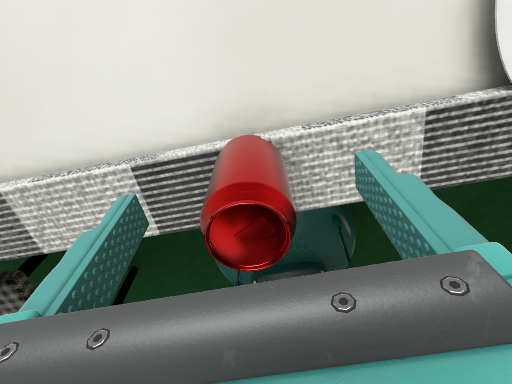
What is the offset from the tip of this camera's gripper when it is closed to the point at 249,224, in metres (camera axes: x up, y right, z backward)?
(-0.021, 0.001, -0.033)

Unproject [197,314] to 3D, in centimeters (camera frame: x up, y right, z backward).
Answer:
(-2.5, -1.2, -6.2)

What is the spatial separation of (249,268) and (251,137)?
11.5 cm

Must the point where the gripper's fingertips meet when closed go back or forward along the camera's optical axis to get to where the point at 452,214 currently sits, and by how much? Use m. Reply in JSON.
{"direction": "back", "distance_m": 0.062}

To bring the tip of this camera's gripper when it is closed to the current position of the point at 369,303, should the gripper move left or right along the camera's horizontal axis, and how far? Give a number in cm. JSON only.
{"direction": "right", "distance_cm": 2.7}

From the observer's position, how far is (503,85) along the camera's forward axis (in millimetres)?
257

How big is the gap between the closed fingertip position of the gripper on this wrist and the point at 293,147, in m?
0.125

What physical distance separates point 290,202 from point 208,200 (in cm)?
5.3

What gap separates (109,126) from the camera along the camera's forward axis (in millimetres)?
274

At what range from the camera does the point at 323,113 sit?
0.880ft

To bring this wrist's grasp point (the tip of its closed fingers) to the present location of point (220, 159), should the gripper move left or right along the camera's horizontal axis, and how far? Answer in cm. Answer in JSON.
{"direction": "left", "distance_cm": 2.4}

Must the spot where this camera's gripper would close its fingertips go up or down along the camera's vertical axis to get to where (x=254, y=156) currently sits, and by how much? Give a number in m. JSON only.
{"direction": "up", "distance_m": 0.026}

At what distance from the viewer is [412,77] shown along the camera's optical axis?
253mm

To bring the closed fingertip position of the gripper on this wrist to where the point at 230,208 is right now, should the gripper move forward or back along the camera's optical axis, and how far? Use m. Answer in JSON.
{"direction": "forward", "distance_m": 0.027}

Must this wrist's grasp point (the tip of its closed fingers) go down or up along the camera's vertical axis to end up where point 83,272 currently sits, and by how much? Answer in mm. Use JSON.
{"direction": "down", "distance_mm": 29}

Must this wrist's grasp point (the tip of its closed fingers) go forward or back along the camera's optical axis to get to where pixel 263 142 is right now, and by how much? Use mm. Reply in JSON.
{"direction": "forward", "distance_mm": 101}

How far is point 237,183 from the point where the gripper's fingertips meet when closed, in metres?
0.034

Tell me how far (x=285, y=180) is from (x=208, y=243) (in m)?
0.072

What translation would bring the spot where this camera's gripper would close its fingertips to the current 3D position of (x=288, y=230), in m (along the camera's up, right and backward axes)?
(-0.025, 0.025, -0.031)

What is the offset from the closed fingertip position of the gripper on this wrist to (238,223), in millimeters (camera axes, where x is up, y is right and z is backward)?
(-21, -6, -32)
